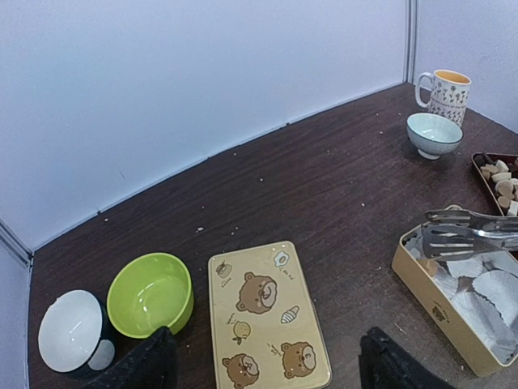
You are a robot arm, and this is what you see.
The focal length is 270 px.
> In the wrist camera, up or down from the end effector centerline, how far is the white bowl at pixel (71, 341)? Roughly is fine.
0.19 meters down relative to the gripper axis.
> What is the distance that the fingertips are from the flat lid at pixel (267, 292)? Roughly is fine.
Something like 0.22 meters.
> What lateral correction lines the TCP up with the green bowl at pixel (150, 294)? Roughly is fine.
0.16 meters left to line up with the green bowl at pixel (150, 294).
> Please report the left/right offset of the white bowl at pixel (71, 341) from the gripper. Roughly is fine.
0.26 meters left, more or less.
> Project the fingertip-to-white bowl at pixel (71, 341) vector onto the approach axis: how long is it? Roughly is fine.
Looks like 0.10 meters.
